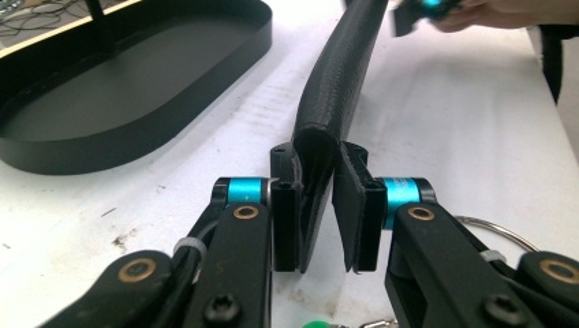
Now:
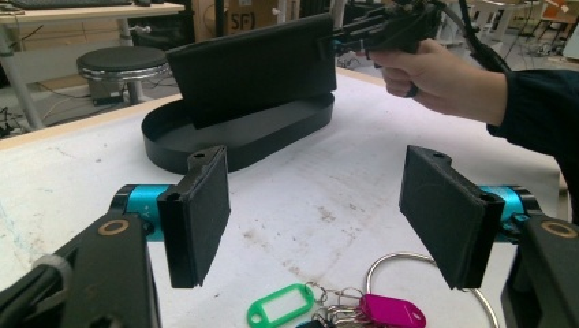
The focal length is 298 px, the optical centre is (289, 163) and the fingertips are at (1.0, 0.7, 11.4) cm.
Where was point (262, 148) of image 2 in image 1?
[190, 104]
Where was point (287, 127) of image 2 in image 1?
[216, 67]
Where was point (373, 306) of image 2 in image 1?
out of view
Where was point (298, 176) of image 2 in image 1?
[255, 136]
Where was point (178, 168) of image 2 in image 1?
[64, 168]
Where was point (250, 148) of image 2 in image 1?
[173, 108]
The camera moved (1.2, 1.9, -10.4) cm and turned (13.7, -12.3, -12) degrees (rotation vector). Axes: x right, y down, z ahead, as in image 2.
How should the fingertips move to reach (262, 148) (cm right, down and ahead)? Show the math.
In image 1: (190, 104)
Lens distortion: small
With the camera's turn undone = (190, 104) rotated by (-13.7, 12.3, 12) degrees = (265, 165)
Disparity in y = 165 − 148 = 17 px
Pixels from centre = 165 − 163 = 2 px
Depth = (focal length × move down − pixels from centre × move ahead) / disparity = (298 × 1.9 − 2 × (-10.4)) / 17 = (566.2 − (-20.8)) / 17 = 587 / 17 = 34.5 cm
Right of the camera = (x − centre x) × depth / focal length = (262 − 289) × 34.5 / 298 = -3.1 cm
Down from the camera = (y − centre y) × depth / focal length = (148 − 163) × 34.5 / 298 = -1.7 cm
Offset = (right, down, depth) − fingertips = (-3.1, -1.7, 34.5) − (1.0, 0.7, 11.4) = (-4.1, -2.4, 23.1) cm
Between the fingers? no
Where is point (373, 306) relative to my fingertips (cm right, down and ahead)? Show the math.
In image 1: out of view, so can't triangulate
Depth by eye ≈ 19.3 cm
Right of the camera = (x − centre x) × depth / focal length = (373 − 289) × 19.3 / 298 = 5.4 cm
Down from the camera = (y − centre y) × depth / focal length = (306 − 163) × 19.3 / 298 = 9.3 cm
Offset = (right, down, depth) − fingertips = (5.4, 9.3, 19.3) − (1.0, 0.7, 11.4) = (4.4, 8.6, 7.9) cm
Between the fingers? no
